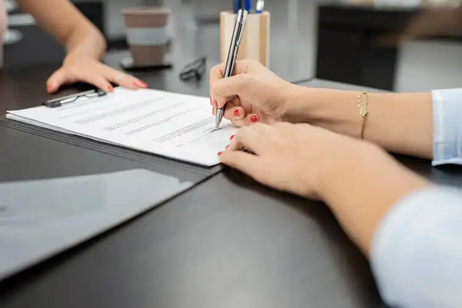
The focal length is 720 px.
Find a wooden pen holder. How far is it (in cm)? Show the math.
Pixel: (249, 37)
Edges: (220, 24), (268, 46)
Size in the image = √((268 − 220)² + (46 − 24)²) = 53 px
True size ≈ 8.1 cm
Depth = focal length × true size ÷ size in the image = 720 × 8.1 ÷ 53 = 110.0 cm
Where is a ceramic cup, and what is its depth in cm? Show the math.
Pixel: (147, 34)
Edges: (144, 7), (150, 65)
Size in the image = √((150 − 144)² + (65 − 7)²) = 58 px
True size ≈ 10.1 cm
Depth = focal length × true size ÷ size in the image = 720 × 10.1 ÷ 58 = 125.4 cm
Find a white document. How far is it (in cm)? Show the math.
Pixel: (141, 122)
Edges: (8, 111), (235, 132)
Size in the image = √((235 − 8)² + (132 − 111)²) = 228 px
True size ≈ 29.2 cm
Depth = focal length × true size ÷ size in the image = 720 × 29.2 ÷ 228 = 92.2 cm
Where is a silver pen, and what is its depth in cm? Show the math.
Pixel: (232, 57)
Edges: (216, 127), (242, 10)
Size in the image = √((242 − 216)² + (127 − 10)²) = 120 px
True size ≈ 15.2 cm
Depth = focal length × true size ÷ size in the image = 720 × 15.2 ÷ 120 = 91.2 cm
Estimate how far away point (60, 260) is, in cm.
65.1
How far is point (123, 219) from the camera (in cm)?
69.5
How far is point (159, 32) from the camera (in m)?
1.25
